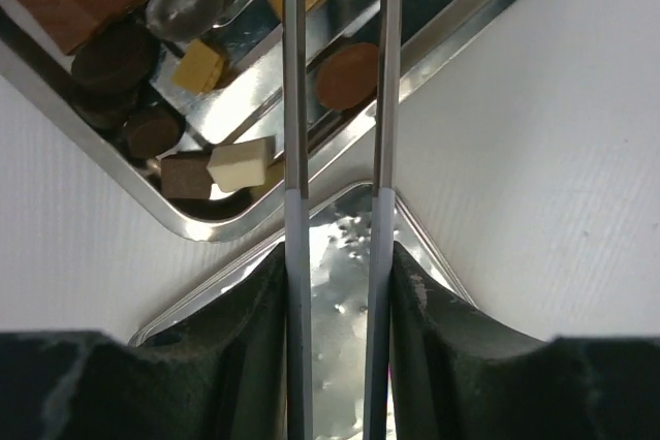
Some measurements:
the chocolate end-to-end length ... 37 mm.
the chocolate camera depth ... 195 mm.
